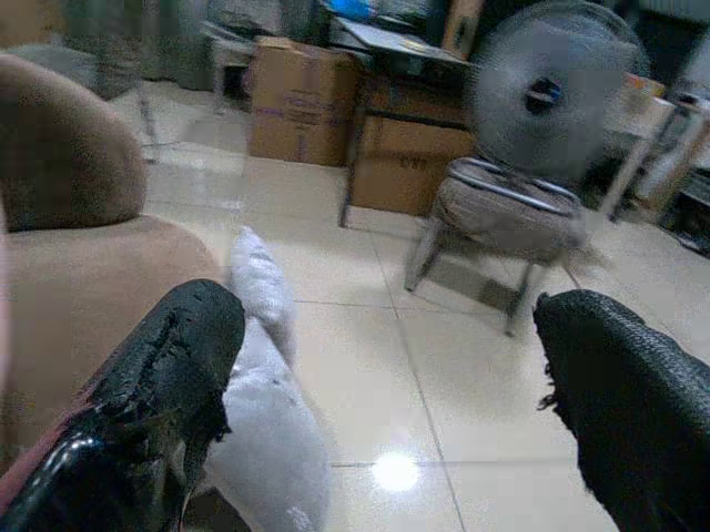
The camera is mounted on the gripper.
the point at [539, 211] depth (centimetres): 127.4
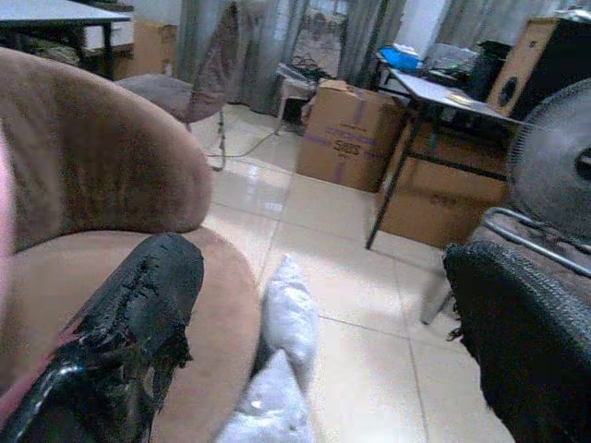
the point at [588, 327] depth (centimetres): 6.3
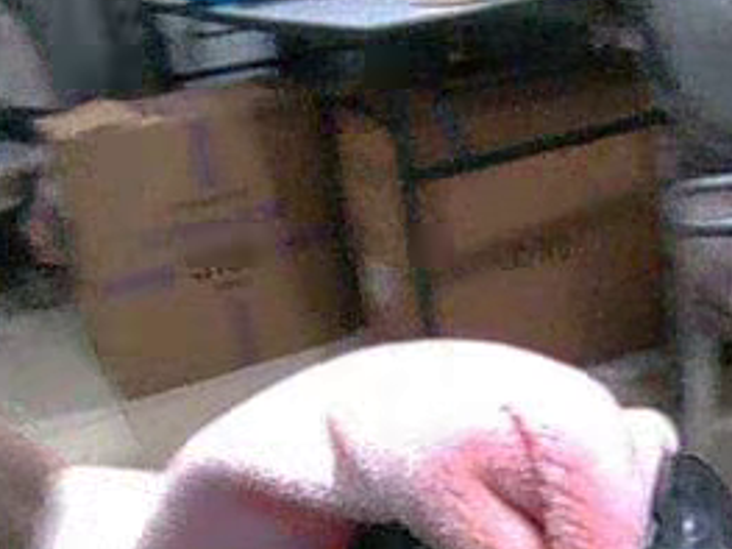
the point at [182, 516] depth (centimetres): 9.4
